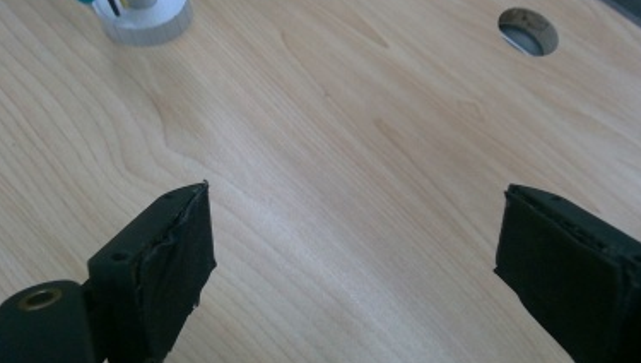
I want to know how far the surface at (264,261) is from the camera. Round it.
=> 0.20 metres
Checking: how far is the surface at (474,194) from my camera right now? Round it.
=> 0.23 metres
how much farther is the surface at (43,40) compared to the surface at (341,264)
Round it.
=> 0.03 metres
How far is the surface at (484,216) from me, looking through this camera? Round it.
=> 0.22 metres
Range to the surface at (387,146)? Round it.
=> 0.23 metres
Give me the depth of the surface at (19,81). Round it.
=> 0.22 metres
